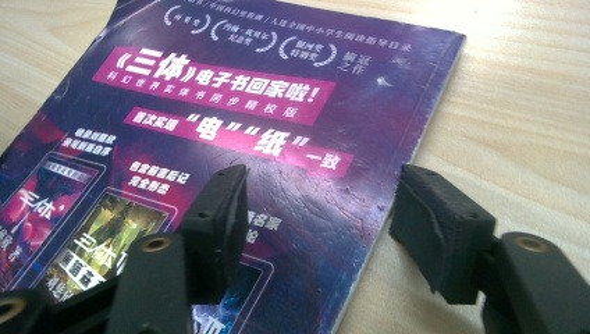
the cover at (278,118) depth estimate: 14.2 centimetres
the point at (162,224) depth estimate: 11.1 centimetres
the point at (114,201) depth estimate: 13.0 centimetres
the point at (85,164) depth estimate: 15.1 centimetres
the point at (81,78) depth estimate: 18.1 centimetres
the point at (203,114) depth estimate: 15.0 centimetres
